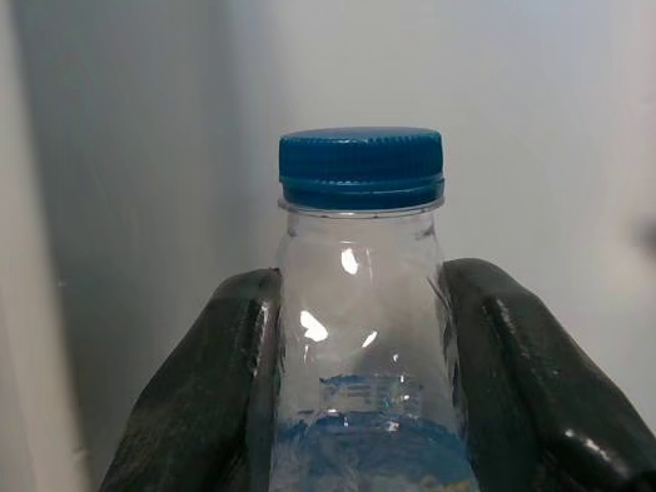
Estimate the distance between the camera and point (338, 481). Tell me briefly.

Close to 0.091 m.

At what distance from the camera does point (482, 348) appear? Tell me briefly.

Around 0.076 m.

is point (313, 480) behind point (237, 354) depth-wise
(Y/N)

Y

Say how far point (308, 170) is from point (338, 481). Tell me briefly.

Straight line: 0.054 m.

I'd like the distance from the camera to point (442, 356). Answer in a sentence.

I'd say 0.088 m.

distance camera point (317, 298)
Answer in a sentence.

It's roughly 0.089 m from the lens.

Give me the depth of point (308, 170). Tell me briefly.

About 0.082 m.

